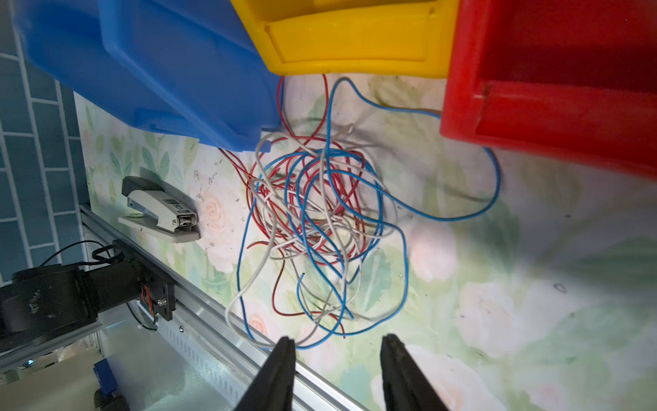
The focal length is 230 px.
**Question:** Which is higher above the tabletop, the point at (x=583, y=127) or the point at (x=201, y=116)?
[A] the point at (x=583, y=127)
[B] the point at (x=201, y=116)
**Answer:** [B]

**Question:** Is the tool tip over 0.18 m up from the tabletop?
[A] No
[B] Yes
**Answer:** [A]

